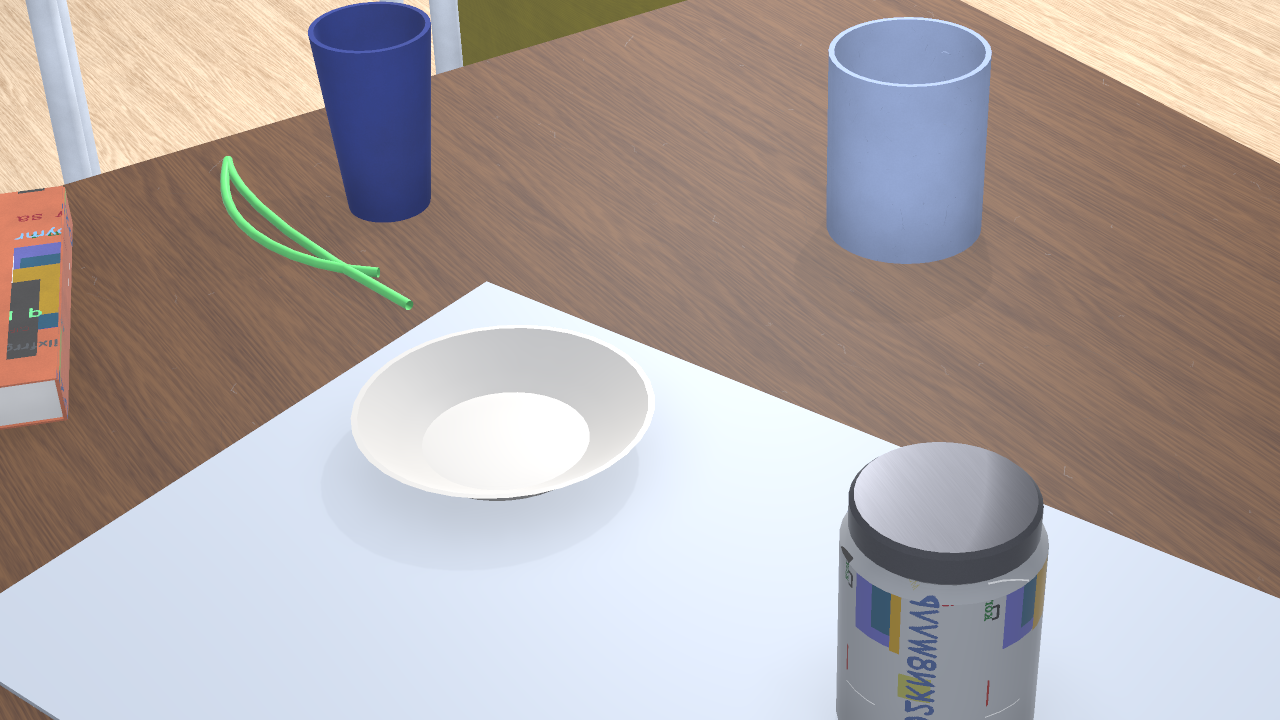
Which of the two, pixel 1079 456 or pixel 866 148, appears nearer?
pixel 1079 456

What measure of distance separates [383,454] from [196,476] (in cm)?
9.5

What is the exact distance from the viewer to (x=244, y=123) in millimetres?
2700

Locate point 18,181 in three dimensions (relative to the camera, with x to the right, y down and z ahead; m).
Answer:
(-0.761, -0.218, 2.591)

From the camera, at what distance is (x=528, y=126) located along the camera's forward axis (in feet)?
4.27

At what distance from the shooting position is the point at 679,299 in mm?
1128

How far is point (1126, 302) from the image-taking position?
1.11m

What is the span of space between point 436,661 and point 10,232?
0.43m

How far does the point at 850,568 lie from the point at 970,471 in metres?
0.06

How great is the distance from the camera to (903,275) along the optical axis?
113.9 centimetres

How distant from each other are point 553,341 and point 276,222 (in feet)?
0.76

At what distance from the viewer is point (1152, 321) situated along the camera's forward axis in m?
1.09

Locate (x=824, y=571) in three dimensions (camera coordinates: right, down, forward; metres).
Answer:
(0.081, 0.093, 0.930)

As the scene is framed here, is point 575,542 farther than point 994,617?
Yes

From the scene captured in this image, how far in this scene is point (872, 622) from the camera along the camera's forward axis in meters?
0.79

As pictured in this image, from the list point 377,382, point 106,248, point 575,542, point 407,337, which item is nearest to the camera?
point 575,542

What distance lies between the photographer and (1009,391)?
3.427 feet
